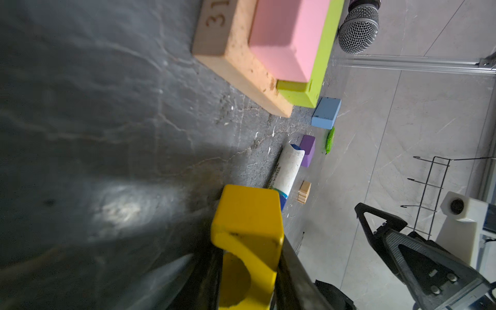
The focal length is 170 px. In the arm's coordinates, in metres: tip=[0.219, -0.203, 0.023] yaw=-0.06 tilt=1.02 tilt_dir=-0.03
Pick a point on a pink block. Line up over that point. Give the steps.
Pink block: pixel (288, 22)
Where the gripper would land: (220, 232)
Error right in the image ≈ 0.001 m
Error up in the image ≈ 0.094 m
Image right, in the arm's axes = (cos(yaw), sin(yaw)) = (cos(-0.06), sin(-0.06)) = (0.998, -0.060)
Image up, in the arm's axes = (-sin(yaw), cos(yaw)) = (0.060, 0.998)
Move = error right · image right + error up · image up = 0.001 · (0.998, -0.060) + 0.094 · (0.060, 0.998) = (0.007, 0.094) m
Target = tip + move = (0.219, -0.203) + (0.007, 0.094) = (0.226, -0.109) m
Length of the move = √(0.007² + 0.094²) = 0.094 m
Lined up already (within 0.02 m)? 0.094 ≥ 0.02, so no
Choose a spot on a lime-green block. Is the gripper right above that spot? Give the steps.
Lime-green block: pixel (302, 94)
Where the gripper would land: (220, 232)
Error right in the image ≈ 0.028 m
Error up in the image ≈ 0.073 m
Image right, in the arm's axes = (cos(yaw), sin(yaw)) = (cos(-0.06), sin(-0.06)) = (0.998, -0.060)
Image up, in the arm's axes = (-sin(yaw), cos(yaw)) = (0.060, 0.998)
Move = error right · image right + error up · image up = 0.028 · (0.998, -0.060) + 0.073 · (0.060, 0.998) = (0.032, 0.071) m
Target = tip + move = (0.219, -0.203) + (0.032, 0.071) = (0.251, -0.132) m
Length of the move = √(0.032² + 0.071²) = 0.078 m
Lined up (within 0.02 m)? 0.078 ≥ 0.02, so no
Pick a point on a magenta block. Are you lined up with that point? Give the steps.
Magenta block: pixel (307, 144)
Where the gripper would land: (220, 232)
Error right in the image ≈ 0.166 m
Error up in the image ≈ -0.009 m (measured parallel to the ground, though from here the point appears above the landing spot)
Image right, in the arm's axes = (cos(yaw), sin(yaw)) = (cos(-0.06), sin(-0.06)) = (0.998, -0.060)
Image up, in the arm's axes = (-sin(yaw), cos(yaw)) = (0.060, 0.998)
Move = error right · image right + error up · image up = 0.166 · (0.998, -0.060) + (-0.009) · (0.060, 0.998) = (0.165, -0.019) m
Target = tip + move = (0.219, -0.203) + (0.165, -0.019) = (0.384, -0.222) m
Length of the move = √(0.165² + (-0.019)²) = 0.166 m
Lined up (within 0.02 m)? 0.166 ≥ 0.02, so no
